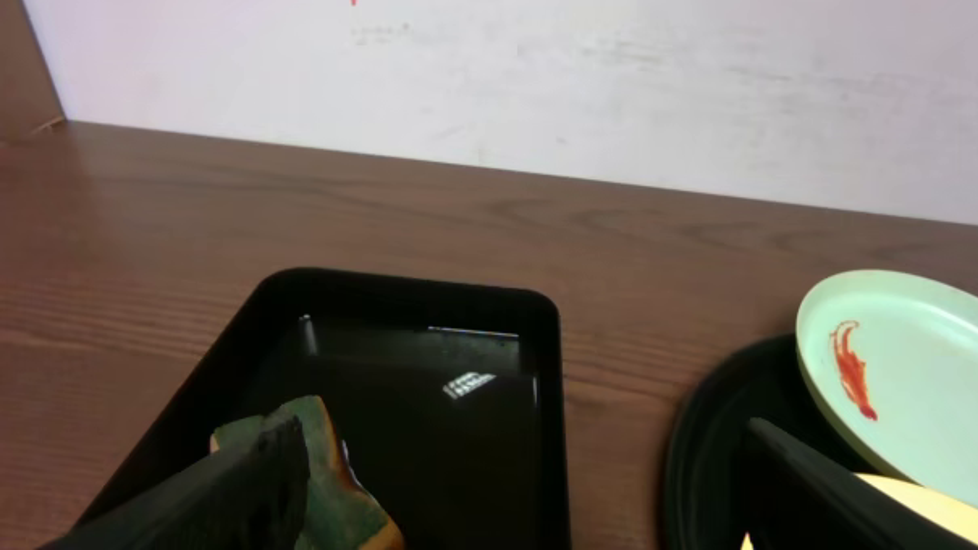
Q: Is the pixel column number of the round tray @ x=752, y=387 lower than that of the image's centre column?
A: No
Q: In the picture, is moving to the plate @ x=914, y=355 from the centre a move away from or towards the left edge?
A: Away from
